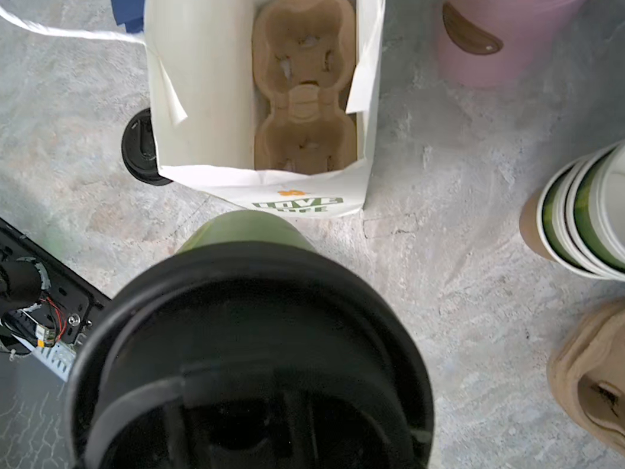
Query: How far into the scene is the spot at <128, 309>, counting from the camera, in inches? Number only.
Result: 3.1
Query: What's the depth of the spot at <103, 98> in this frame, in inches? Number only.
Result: 19.8
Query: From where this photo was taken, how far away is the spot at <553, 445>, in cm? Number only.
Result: 41.8
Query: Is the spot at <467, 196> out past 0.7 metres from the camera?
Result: no
